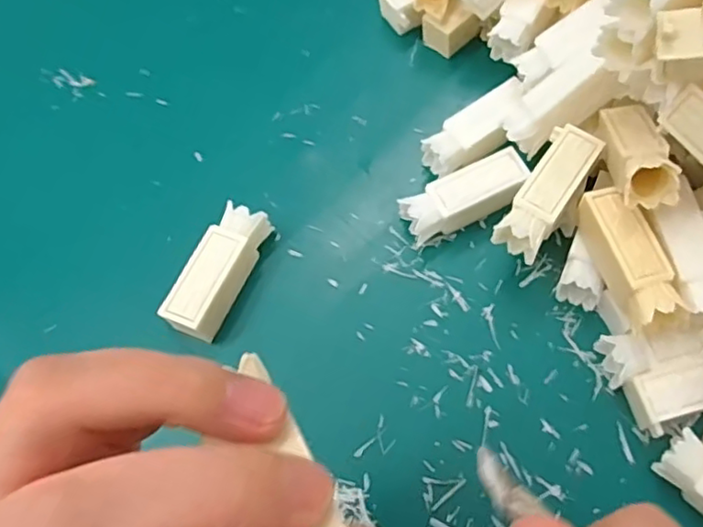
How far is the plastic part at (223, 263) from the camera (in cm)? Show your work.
Opposite edges: (259, 211), (183, 333)
True span: about 6.5 cm
Apparent span = sqrt((259 - 183)^2 + (333 - 211)^2) = 144 px
Focal length: about 630 px
Distance from the camera = focal length * true span / apparent span = 630 * 6.5 / 144 = 28.4 cm
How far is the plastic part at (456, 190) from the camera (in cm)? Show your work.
Opposite edges: (408, 226), (529, 169)
True span: about 6.3 cm
Apparent span = sqrt((529 - 408)^2 + (226 - 169)^2) = 134 px
Distance from the camera = focal length * true span / apparent span = 630 * 6.3 / 134 = 29.6 cm
